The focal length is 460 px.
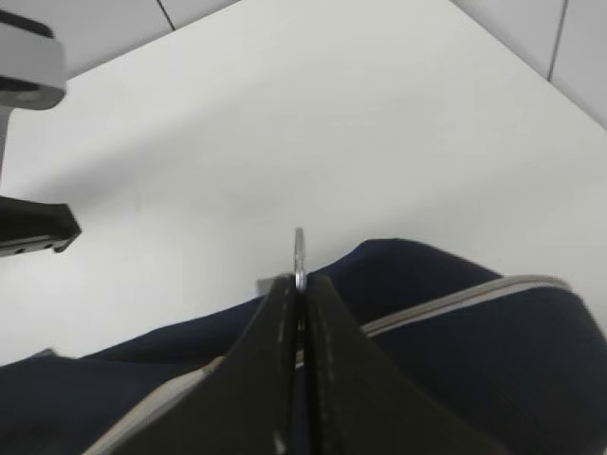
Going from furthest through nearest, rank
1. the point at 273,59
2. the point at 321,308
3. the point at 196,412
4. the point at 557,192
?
the point at 273,59
the point at 557,192
the point at 321,308
the point at 196,412

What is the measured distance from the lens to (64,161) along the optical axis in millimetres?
581

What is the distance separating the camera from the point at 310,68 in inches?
22.66

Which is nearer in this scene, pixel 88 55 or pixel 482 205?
pixel 482 205

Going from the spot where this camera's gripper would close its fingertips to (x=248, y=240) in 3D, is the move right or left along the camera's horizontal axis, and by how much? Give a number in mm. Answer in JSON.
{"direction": "left", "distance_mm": 54}

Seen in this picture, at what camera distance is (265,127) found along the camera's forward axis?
1.745 feet

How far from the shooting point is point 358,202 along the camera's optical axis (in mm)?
438

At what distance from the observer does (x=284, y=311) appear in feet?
0.32

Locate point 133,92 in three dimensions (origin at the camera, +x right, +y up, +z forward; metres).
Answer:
(-0.235, 0.161, 0.638)

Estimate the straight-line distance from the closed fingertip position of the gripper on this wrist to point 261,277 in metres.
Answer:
0.30

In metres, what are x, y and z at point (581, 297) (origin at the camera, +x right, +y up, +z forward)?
(0.200, -0.063, 0.340)

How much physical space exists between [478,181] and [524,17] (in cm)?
18.5

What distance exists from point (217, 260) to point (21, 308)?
20.1cm

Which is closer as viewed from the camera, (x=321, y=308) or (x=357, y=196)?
(x=321, y=308)

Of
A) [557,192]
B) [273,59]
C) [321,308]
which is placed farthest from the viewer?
[273,59]

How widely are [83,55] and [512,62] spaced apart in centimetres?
59.7

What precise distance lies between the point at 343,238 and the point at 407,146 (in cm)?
12.1

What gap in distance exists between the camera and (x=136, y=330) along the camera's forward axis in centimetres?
41.1

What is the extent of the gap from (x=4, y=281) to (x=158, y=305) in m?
0.19

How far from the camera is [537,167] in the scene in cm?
41.2

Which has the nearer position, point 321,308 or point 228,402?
point 228,402

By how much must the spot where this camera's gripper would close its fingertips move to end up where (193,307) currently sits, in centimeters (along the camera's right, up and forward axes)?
(-9.8, -6.1, 29.1)

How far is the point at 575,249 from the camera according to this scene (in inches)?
14.21

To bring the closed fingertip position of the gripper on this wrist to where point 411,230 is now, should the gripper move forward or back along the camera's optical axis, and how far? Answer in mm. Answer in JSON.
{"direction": "forward", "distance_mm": 285}

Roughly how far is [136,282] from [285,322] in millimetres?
387

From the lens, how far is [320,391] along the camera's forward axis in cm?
7.1

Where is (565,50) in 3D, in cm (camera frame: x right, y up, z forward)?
(23.8, 14.6, 42.9)
